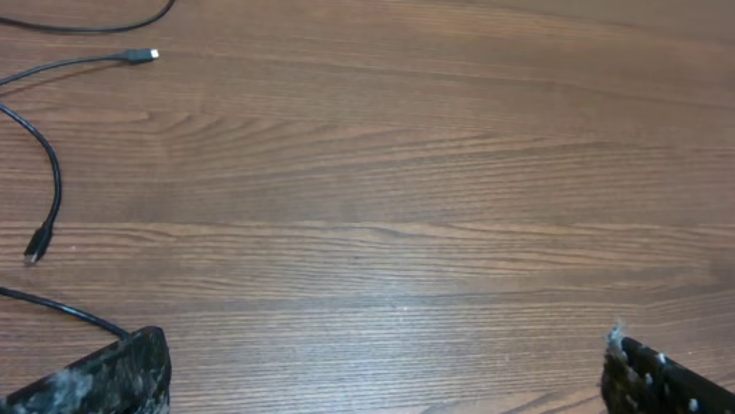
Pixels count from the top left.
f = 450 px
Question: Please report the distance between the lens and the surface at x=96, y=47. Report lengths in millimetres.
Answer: ~475 mm

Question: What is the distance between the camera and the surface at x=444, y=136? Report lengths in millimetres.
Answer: ~502 mm

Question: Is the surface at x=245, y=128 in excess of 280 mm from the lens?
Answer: Yes

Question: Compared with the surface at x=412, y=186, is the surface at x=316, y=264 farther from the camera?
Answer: No

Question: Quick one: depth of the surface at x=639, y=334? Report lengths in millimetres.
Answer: ~417 mm

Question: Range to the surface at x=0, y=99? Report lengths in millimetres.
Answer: ~422 mm

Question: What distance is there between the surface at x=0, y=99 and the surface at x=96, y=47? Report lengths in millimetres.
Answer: ~101 mm

